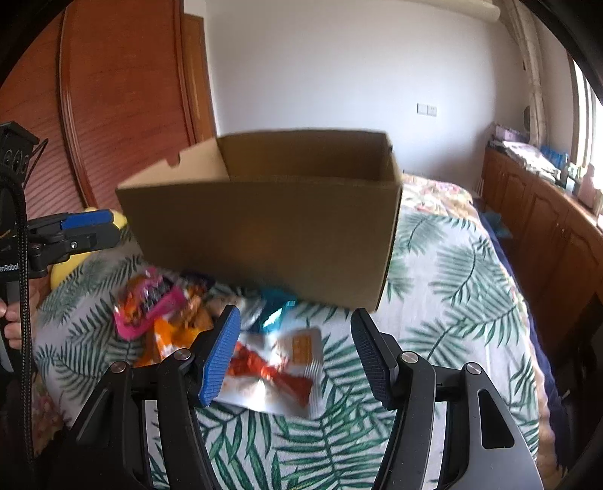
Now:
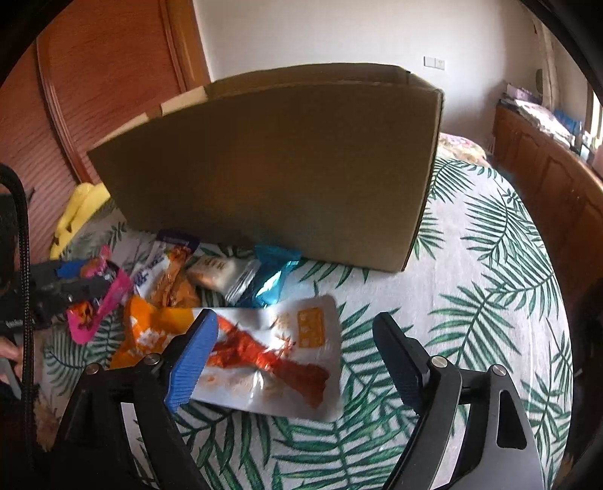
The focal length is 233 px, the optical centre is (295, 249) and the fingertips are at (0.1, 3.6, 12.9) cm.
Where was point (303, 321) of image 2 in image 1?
[296, 345]
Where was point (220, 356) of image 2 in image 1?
[233, 368]
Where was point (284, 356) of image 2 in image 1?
[281, 369]
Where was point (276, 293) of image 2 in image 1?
[277, 325]
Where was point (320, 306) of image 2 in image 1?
[309, 335]
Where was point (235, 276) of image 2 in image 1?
[246, 310]
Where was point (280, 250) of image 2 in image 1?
[281, 293]
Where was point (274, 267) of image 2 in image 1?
[276, 306]
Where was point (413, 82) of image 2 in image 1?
[386, 170]
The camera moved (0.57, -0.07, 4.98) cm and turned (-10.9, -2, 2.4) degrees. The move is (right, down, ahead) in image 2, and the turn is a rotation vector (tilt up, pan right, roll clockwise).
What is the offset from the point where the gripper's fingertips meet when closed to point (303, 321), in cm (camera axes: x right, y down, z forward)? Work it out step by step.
Same point in image 1: (296, 345)
Lens distortion: too large to triangulate
Depth by eye ≈ 12.2 cm
Right of the camera = (x − centre x) × depth ÷ focal length = (303 − 295) × 12.2 ÷ 233 = 0.4 cm
Down from the camera = (y − centre y) × depth ÷ focal length = (321 − 249) × 12.2 ÷ 233 = 3.8 cm
From the fingertips = (right, down, depth) − fingertips = (0.4, 3.8, 12.2) − (0.1, 3.6, 12.9) = (0.3, 0.2, -0.7) cm
Between the fingers? yes
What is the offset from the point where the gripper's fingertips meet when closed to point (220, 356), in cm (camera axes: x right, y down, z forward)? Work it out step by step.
Same point in image 1: (233, 368)
Lens distortion: too large to triangulate
Depth by eye ≈ 11.4 cm
Right of the camera ≈ -4.1 cm
Down from the camera ≈ 5.9 cm
From the fingertips = (right, down, depth) − fingertips = (-4.1, 5.9, 11.4) − (0.1, 3.6, 12.9) = (-4.2, 2.3, -1.5) cm
Between the fingers? maybe
